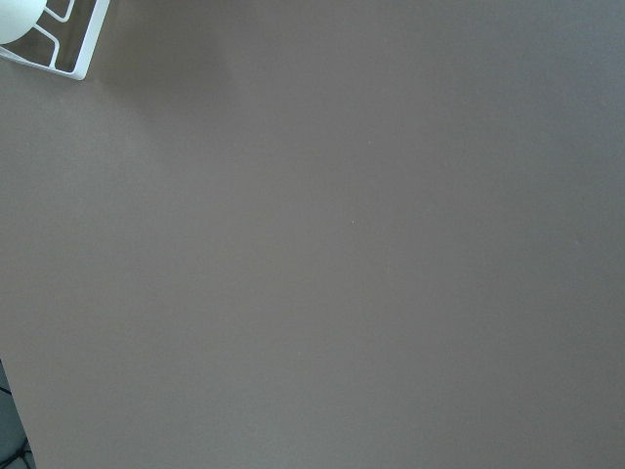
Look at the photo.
Query: Give me the range from the camera to the surface at (548, 51). I need it in mm.
Result: 330
Query: From the surface at (25, 182), how far is the surface at (548, 51) in mm?
Result: 435
Query: Work out how far the surface at (437, 302) is from the camera's viewpoint. I need it in mm.
Result: 335
